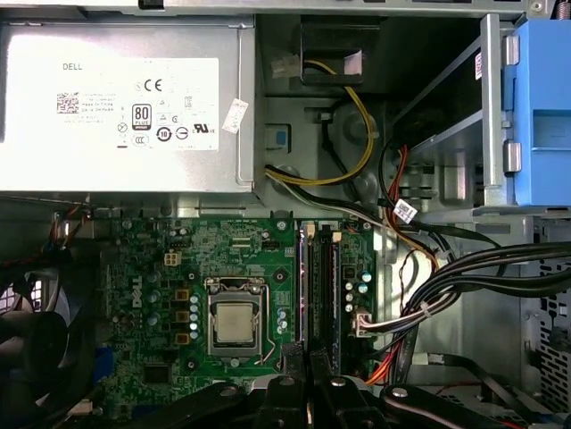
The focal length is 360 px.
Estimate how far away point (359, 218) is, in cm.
30.1
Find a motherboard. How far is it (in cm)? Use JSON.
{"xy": [205, 298], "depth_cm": 29.7}
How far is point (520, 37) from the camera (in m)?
0.16
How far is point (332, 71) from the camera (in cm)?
16.9
